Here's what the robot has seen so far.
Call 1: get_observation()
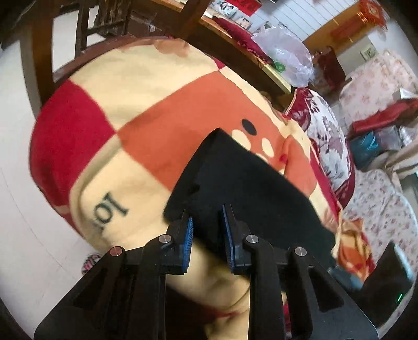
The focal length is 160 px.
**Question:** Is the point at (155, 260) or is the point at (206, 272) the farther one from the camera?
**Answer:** point at (206, 272)

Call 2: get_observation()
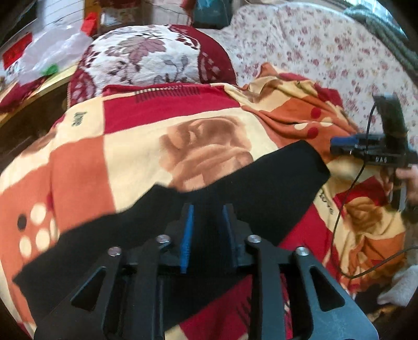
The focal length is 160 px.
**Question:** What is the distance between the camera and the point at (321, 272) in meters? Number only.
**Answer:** 0.047

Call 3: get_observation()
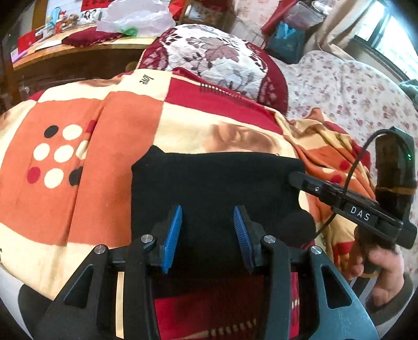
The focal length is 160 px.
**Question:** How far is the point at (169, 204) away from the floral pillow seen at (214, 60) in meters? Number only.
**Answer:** 0.439

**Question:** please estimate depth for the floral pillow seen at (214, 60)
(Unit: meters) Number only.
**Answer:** 0.393

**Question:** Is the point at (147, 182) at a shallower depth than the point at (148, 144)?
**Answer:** Yes.

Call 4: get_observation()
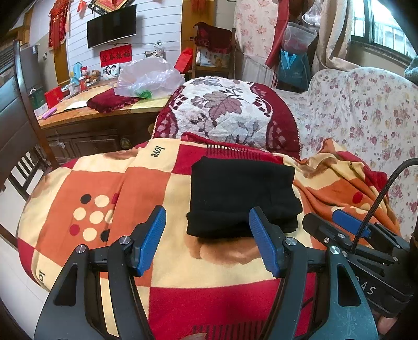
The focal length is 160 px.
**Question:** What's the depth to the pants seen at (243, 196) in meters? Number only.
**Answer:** 0.263

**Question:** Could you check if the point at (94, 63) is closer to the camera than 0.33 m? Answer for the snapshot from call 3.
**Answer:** No.

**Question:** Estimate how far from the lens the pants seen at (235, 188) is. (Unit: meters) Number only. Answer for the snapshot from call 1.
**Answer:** 0.156

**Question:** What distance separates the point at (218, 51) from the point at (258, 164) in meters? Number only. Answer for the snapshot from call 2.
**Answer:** 0.422

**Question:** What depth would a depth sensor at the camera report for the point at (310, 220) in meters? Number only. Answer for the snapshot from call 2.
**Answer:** 0.231

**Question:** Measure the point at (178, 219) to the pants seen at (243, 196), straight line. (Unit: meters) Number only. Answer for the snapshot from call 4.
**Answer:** 0.125

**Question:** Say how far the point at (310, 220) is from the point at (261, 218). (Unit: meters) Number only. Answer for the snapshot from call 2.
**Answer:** 0.120

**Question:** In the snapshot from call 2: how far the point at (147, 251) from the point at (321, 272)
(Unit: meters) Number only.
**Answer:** 0.083

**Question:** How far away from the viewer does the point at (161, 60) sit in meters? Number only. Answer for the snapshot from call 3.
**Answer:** 0.364

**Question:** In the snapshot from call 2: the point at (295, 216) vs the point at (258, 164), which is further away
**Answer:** point at (258, 164)

